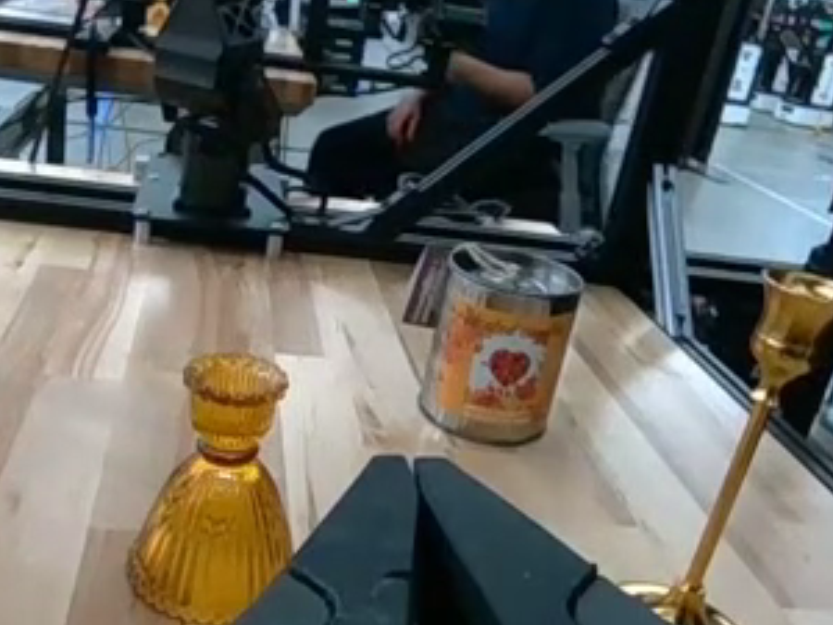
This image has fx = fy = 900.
The breadth of the orange label is about 0.063 m.
From the viewpoint of this photo, the orange label is 0.488 m away.
The depth of the gold candle stick holder at (809, 301) is 0.300 m.
